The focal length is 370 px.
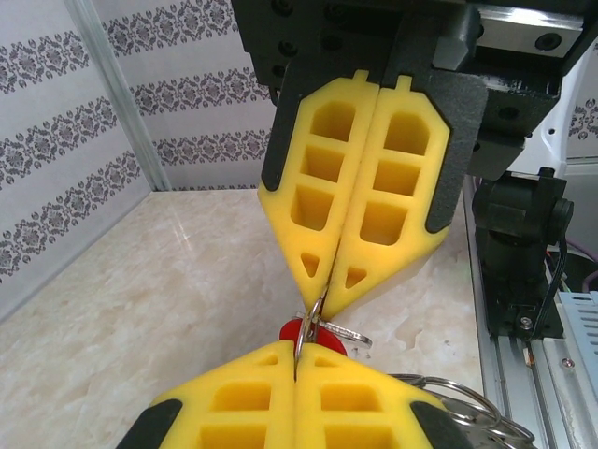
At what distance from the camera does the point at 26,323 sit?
58.3cm

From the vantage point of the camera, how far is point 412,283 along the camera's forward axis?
1.579ft

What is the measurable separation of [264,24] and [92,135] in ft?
2.729

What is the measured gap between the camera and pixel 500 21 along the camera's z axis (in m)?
0.099

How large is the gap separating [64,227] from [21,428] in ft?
1.400

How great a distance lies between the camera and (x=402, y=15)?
0.097m

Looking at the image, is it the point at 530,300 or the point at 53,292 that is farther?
the point at 53,292

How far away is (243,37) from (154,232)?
679 mm

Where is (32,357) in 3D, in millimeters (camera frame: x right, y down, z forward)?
(-369, 184, 514)

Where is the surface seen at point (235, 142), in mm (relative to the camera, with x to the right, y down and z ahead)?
(-131, -196, 847)

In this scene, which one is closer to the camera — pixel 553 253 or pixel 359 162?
pixel 359 162

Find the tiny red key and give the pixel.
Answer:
[291,329]

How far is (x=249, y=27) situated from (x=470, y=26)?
0.065m

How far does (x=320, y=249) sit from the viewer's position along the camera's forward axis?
0.095 meters

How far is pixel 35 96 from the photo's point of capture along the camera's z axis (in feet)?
2.267

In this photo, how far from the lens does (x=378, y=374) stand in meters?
0.074

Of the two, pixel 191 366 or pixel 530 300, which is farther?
pixel 191 366

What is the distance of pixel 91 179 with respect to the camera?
0.805 metres
